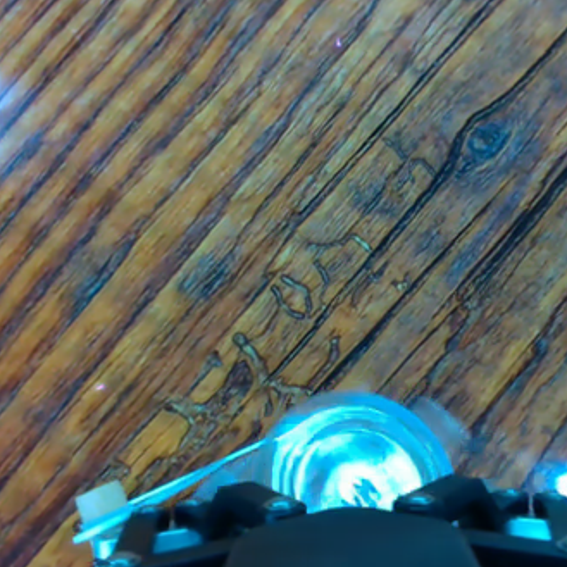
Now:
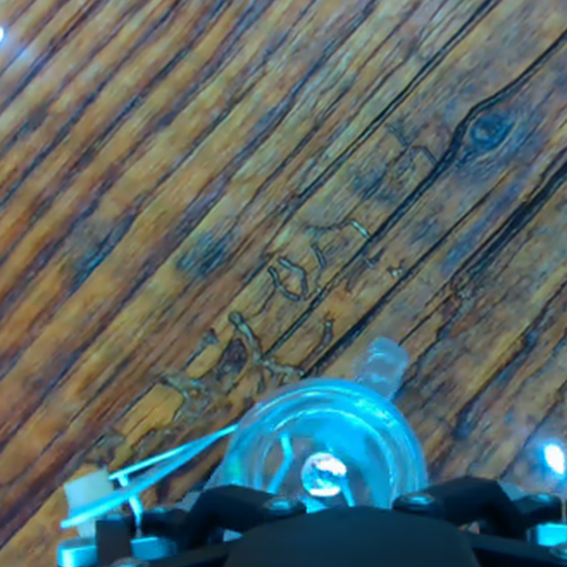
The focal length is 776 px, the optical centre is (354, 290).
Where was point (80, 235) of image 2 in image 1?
[78, 262]
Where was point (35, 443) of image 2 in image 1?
[37, 478]
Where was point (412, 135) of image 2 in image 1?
[410, 147]
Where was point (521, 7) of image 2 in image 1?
[512, 18]
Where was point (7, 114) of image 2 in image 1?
[2, 144]
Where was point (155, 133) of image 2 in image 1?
[153, 156]
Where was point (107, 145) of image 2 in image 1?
[104, 171]
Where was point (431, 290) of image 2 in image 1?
[437, 302]
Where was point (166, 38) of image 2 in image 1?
[160, 63]
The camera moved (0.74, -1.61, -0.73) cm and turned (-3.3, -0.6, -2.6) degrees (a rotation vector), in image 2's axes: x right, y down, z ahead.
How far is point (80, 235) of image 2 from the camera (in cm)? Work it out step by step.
Same point in image 1: (78, 262)
Lens distortion: small
Corrected for the turn = (78, 262) rotated by (3.3, 0.6, 2.6) degrees = (89, 205)
Parallax in y = 205 - 235 = -30 px
Pixels from centre = 205 - 290 = -85 px
Depth = (focal length × move down - pixels from centre × move ahead) / parallax = (776 × (-1.61) - (-85) × (-0.73)) / (-30) = (-1249.36 - 62.05) / (-30) = -1311.41 / (-30) = 43.7 cm
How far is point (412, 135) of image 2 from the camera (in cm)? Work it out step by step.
Same point in image 1: (410, 147)
Lens distortion: small
Corrected for the turn = (410, 147) rotated by (3.3, 0.6, 2.6) degrees = (426, 103)
Parallax in y = 103 - 135 = -32 px
Pixels from centre = 103 - 290 = -187 px
Depth = (focal length × move down - pixels from centre × move ahead) / parallax = (776 × (-1.61) - (-187) × (-0.73)) / (-32) = (-1249.36 - 136.51) / (-32) = -1385.87 / (-32) = 43.3 cm
